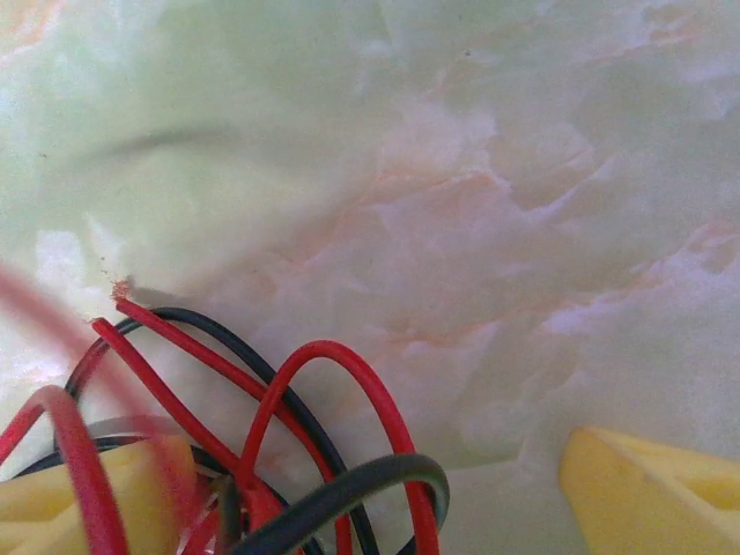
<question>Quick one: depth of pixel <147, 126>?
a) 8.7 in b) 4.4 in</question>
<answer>b</answer>
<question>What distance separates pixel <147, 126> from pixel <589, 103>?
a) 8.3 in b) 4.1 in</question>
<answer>b</answer>
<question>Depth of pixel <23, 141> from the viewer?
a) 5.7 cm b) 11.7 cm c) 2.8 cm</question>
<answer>b</answer>
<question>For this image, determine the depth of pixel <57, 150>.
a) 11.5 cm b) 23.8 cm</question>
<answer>a</answer>
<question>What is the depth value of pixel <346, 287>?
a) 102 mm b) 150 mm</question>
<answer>a</answer>
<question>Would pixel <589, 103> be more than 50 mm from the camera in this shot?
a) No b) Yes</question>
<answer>b</answer>
